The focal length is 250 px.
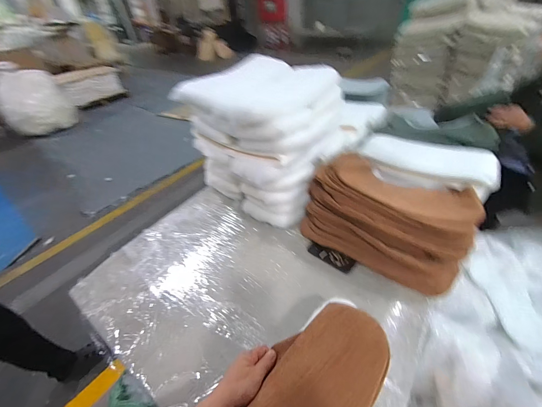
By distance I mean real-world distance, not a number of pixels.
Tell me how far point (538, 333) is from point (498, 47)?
1726 millimetres

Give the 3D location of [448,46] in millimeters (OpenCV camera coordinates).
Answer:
(1432, -1264, 2052)

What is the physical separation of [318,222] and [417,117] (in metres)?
1.031

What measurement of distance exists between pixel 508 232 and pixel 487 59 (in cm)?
127.2

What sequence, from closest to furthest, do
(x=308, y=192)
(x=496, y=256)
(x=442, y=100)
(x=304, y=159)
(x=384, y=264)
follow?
(x=384, y=264) → (x=304, y=159) → (x=308, y=192) → (x=496, y=256) → (x=442, y=100)

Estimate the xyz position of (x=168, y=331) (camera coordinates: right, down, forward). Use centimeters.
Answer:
(-29.4, 36.6, 73.1)

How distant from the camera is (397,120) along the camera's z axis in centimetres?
128.6

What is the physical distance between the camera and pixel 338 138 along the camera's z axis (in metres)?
1.045

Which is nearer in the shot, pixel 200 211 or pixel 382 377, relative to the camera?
pixel 382 377

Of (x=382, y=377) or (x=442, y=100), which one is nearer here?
(x=382, y=377)

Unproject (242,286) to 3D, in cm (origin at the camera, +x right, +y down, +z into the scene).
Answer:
(-9.2, 26.8, 82.5)

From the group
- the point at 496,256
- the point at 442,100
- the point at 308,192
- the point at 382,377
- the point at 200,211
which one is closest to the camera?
the point at 382,377

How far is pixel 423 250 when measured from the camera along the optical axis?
729 millimetres

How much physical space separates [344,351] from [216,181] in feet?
2.908

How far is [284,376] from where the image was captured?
1.298 ft

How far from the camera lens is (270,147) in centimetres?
80.4

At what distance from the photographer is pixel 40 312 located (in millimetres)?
1528

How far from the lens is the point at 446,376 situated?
908mm

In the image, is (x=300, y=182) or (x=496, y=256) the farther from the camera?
(x=496, y=256)

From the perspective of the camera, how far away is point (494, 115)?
1208mm

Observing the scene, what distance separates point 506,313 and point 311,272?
98.4 centimetres

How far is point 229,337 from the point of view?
0.696 meters

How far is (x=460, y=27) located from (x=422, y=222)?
79.67 inches
